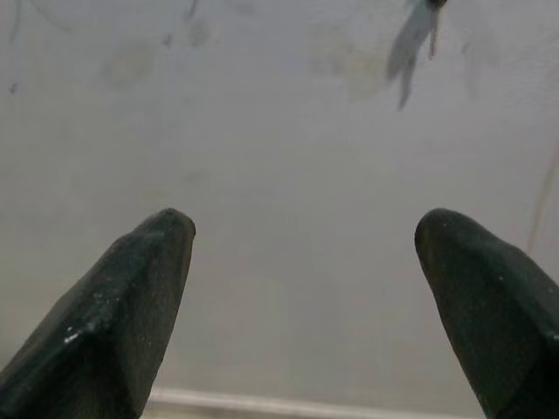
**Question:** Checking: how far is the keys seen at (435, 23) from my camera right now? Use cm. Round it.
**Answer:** 38 cm

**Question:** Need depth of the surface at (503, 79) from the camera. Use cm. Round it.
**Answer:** 40 cm

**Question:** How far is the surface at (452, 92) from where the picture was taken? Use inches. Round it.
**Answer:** 16 in

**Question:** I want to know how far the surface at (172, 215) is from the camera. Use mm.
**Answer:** 96 mm

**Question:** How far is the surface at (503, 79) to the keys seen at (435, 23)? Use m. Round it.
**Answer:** 0.10 m

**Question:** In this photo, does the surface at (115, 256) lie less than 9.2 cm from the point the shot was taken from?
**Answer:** Yes

